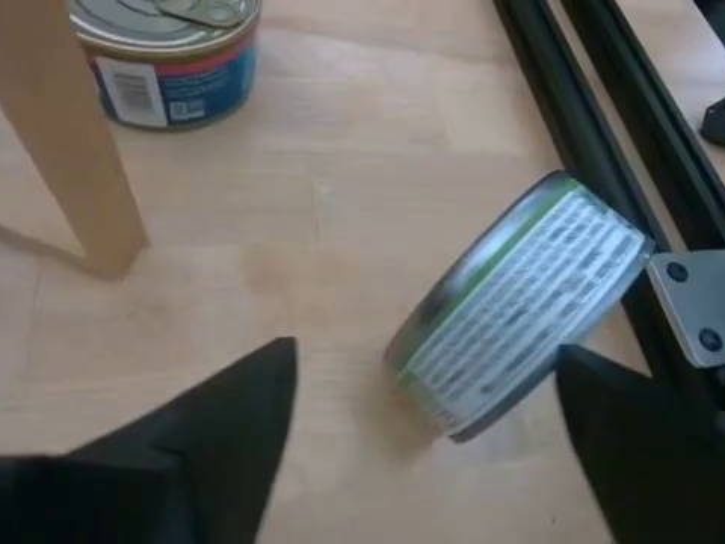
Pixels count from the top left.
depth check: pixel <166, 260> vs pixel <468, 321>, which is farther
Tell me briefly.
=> Of pixel <166, 260> and pixel <468, 321>, the one with the larger depth is pixel <166, 260>.
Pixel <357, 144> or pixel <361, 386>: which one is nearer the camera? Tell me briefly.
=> Looking at pixel <357, 144> and pixel <361, 386>, what sits nearer the lens is pixel <361, 386>.
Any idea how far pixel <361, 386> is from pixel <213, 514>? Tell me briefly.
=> Measured in 3D, the distance from pixel <361, 386> to pixel <213, 514> is 4.5 inches.
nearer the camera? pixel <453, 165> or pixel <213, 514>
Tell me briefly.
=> Between pixel <453, 165> and pixel <213, 514>, the lens is nearest to pixel <213, 514>.
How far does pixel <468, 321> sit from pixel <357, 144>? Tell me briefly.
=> Straight-line distance, pixel <357, 144> to pixel <468, 321>: 5.3 inches.
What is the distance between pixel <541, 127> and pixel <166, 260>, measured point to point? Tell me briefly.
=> In the real scene, pixel <541, 127> and pixel <166, 260> are separated by 7.9 inches, point to point.
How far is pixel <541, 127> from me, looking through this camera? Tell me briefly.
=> The distance between the lens and pixel <541, 127> is 10.3 inches.
